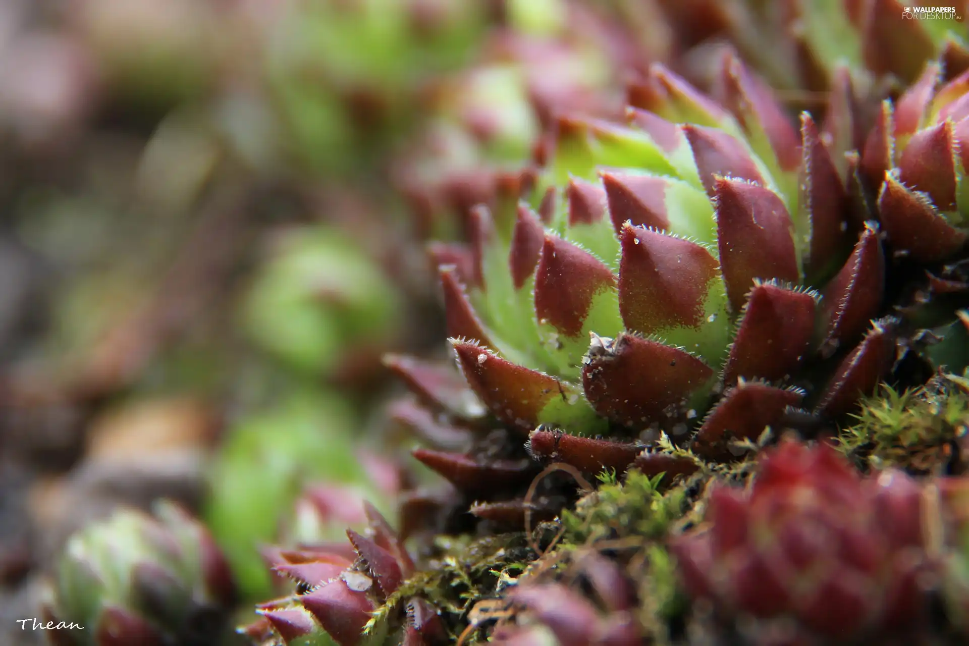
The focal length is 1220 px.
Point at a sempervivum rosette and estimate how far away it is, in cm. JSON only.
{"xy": [666, 286], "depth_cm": 10.4}
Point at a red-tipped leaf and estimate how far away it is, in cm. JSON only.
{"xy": [752, 237], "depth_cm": 10.4}
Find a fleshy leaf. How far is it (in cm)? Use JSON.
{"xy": [821, 207], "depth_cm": 10.9}
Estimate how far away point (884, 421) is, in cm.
10.0
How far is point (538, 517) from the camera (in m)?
0.11
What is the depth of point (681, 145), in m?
0.11
